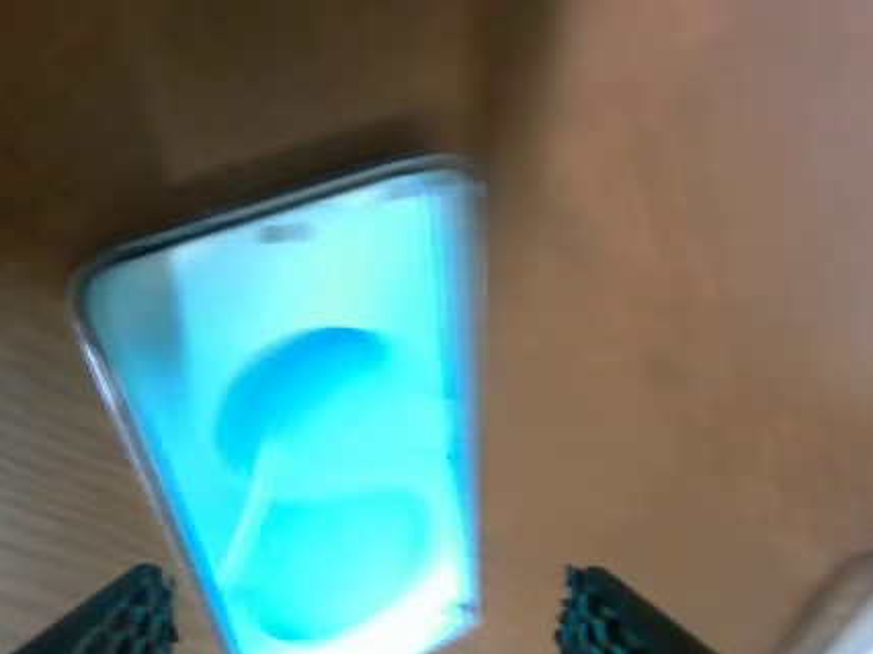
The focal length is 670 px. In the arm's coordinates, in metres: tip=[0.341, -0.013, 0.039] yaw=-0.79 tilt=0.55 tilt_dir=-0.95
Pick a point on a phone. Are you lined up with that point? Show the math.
Phone: at (279, 318)
Where the gripper would land: (242, 446)
Offset right in the picture ≈ 0.009 m
Offset up in the picture ≈ 0.026 m
Picture right, in the arm's axes = (cos(yaw), sin(yaw)) = (cos(-0.79), sin(-0.79)) = (0.704, -0.710)
Picture up, in the arm's axes = (-sin(yaw), cos(yaw)) = (0.710, 0.704)
Move = offset right × picture right + offset up × picture up = 0.009 × (0.704, -0.710) + 0.026 × (0.710, 0.704) = (0.025, 0.012) m
Target = tip + move = (0.341, -0.013) + (0.025, 0.012) = (0.366, -0.001) m
Length of the move = √(0.025² + 0.012²) = 0.028 m
Lined up (within 0.02 m)? 0.028 ≥ 0.02, so no
